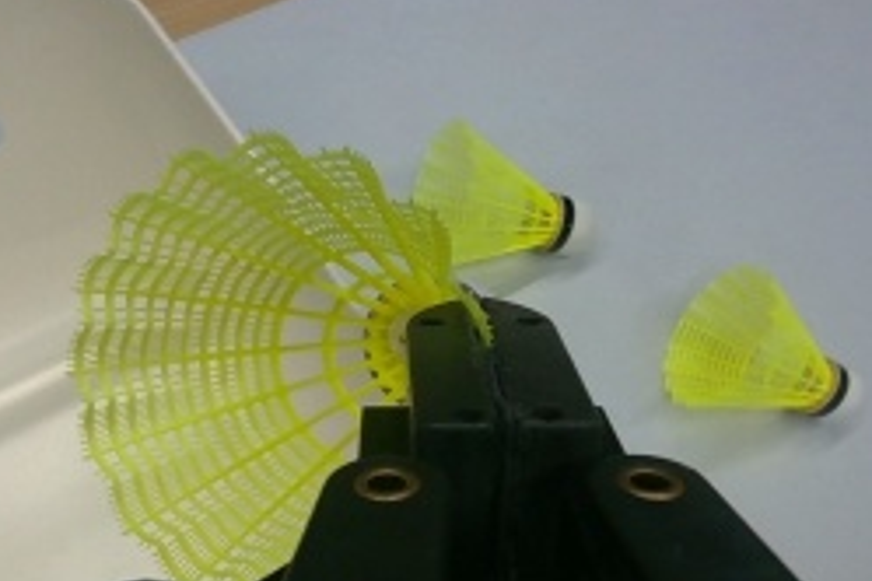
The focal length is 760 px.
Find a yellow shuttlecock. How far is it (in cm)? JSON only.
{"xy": [747, 362], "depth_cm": 31.7}
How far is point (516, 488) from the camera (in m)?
0.088
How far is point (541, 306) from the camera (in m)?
0.350
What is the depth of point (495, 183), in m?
0.314
